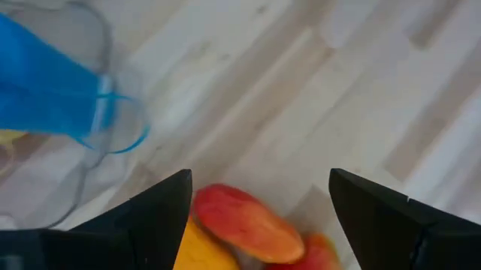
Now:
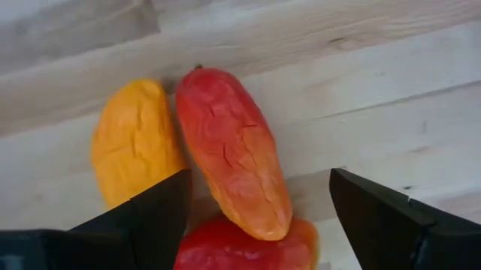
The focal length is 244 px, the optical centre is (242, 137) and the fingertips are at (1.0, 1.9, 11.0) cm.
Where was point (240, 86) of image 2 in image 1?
[226, 186]
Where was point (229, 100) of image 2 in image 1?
[224, 198]
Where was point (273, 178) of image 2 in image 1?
[274, 222]
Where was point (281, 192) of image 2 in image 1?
[284, 227]
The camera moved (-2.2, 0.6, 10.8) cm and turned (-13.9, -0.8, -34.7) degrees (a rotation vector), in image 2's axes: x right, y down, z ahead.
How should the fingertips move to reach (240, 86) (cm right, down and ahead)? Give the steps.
In image 1: (226, 186)
Lens distortion: small
Corrected for the turn = (226, 186) rotated by (13.9, 0.8, 34.7) degrees = (222, 113)
Parallax in y = 113 - 86 = 27 px
Pixels from centre = 113 - 137 = -24 px
Depth = (focal length * move down - pixels from centre * move ahead) / parallax = (244 * 0.6 - (-24) * 10.8) / 27 = (146.4 - (-259.2)) / 27 = 405.6 / 27 = 15.0 cm
Right of the camera = (x - centre x) * depth / focal length = (240 - 242) * 15.0 / 244 = -0.1 cm
Down from the camera = (y - centre y) * depth / focal length = (86 - 137) * 15.0 / 244 = -3.1 cm
From the fingertips = (right, down, depth) - fingertips = (-0.1, -3.1, 15.0) - (1.0, 1.9, 11.0) = (-1.1, -5.0, 4.0) cm
Between the fingers? no
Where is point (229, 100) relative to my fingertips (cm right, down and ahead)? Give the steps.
In image 1: (224, 198)
Lens distortion: small
Corrected for the turn = (224, 198) rotated by (13.9, 0.8, 34.7) degrees = (214, 122)
Parallax in y = 122 - 100 = 22 px
Pixels from centre = 122 - 137 = -15 px
Depth = (focal length * move down - pixels from centre * move ahead) / parallax = (244 * 0.6 - (-15) * 10.8) / 22 = (146.4 - (-162)) / 22 = 308.4 / 22 = 14.0 cm
Right of the camera = (x - centre x) * depth / focal length = (229 - 242) * 14.0 / 244 = -0.7 cm
Down from the camera = (y - centre y) * depth / focal length = (100 - 137) * 14.0 / 244 = -2.1 cm
From the fingertips = (right, down, depth) - fingertips = (-0.7, -2.1, 14.0) - (1.0, 1.9, 11.0) = (-1.7, -4.0, 3.0) cm
Between the fingers? no
